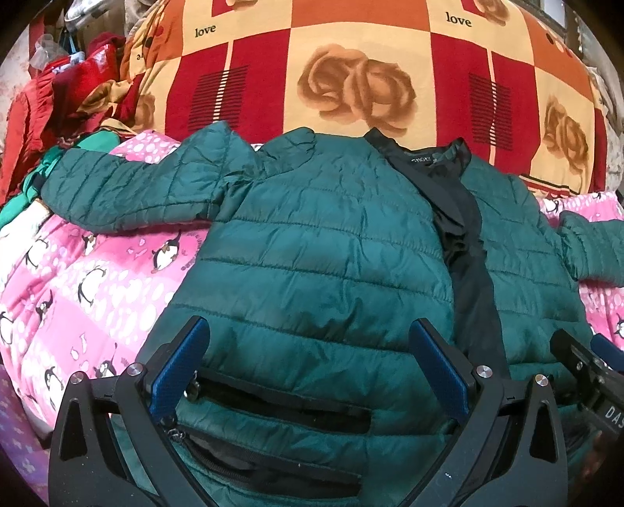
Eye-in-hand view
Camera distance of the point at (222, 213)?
20.6 centimetres
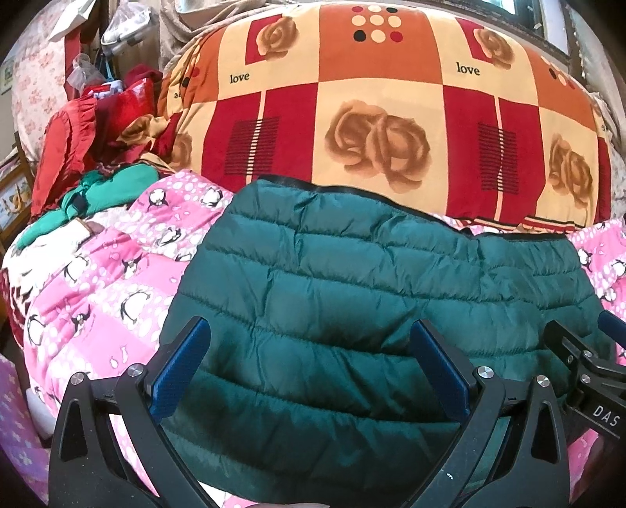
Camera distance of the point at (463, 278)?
15.1 centimetres
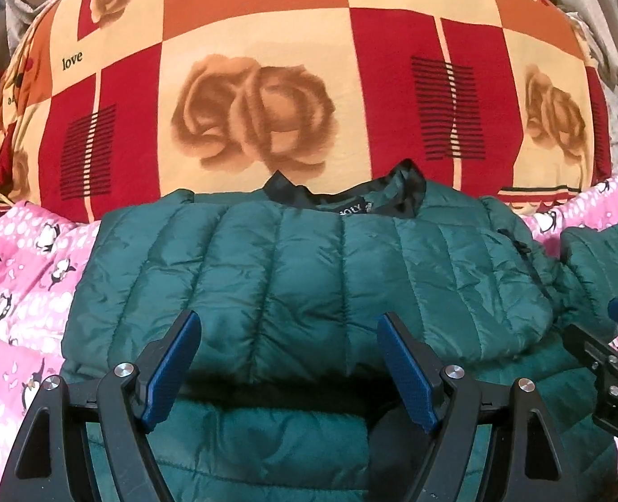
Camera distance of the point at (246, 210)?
22.8 centimetres
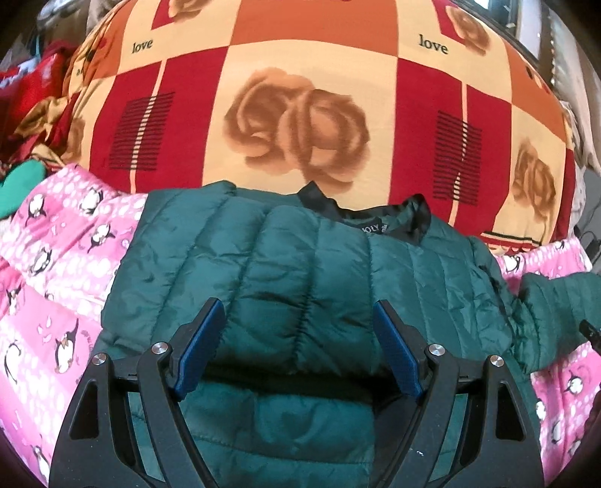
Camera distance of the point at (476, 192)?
29.6 centimetres
